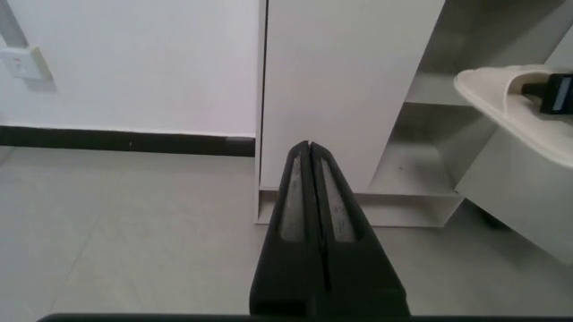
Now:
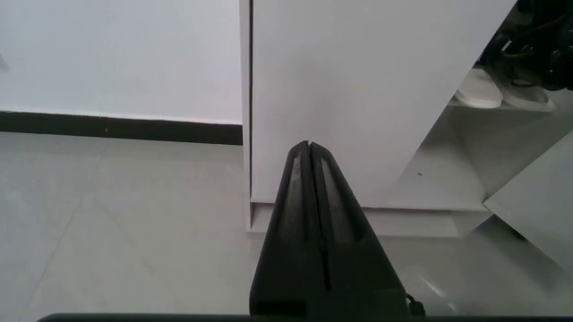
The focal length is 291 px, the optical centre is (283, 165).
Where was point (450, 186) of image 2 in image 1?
[425, 176]
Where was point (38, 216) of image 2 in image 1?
[72, 214]
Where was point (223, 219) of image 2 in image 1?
[235, 214]
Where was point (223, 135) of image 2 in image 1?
[233, 147]
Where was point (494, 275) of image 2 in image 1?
[472, 255]
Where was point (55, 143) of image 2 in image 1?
[85, 156]
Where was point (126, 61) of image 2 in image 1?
[155, 83]
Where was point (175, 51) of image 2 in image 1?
[196, 74]
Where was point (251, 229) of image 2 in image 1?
[258, 220]
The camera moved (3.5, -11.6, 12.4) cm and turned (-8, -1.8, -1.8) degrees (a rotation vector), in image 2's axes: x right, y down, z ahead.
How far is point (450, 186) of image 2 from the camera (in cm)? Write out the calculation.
Same point in image 1: (425, 176)
Lens distortion: small
With the camera's turn undone = (425, 176) rotated by (8, 1.8, 1.8) degrees = (437, 140)
Disparity in y = 140 - 186 = -46 px
Pixels from centre = 140 - 165 = -25 px
Depth = (focal length * move down - pixels from centre * move ahead) / disparity = (291 * (-11.6) - (-25) * 12.4) / (-46) = (-3375.6 - (-310)) / (-46) = -3065.6 / (-46) = 66.6 cm
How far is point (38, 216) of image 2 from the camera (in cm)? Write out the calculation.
Same point in image 1: (72, 214)
Lens distortion: small
With the camera's turn undone = (72, 214) rotated by (8, 1.8, 1.8) degrees = (87, 166)
Disparity in y = 166 - 216 = -50 px
Pixels from centre = 166 - 165 = 1 px
Depth = (focal length * move down - pixels from centre * move ahead) / disparity = (291 * (-11.6) - 1 * 12.4) / (-50) = (-3375.6 - 12.4) / (-50) = -3388 / (-50) = 67.8 cm
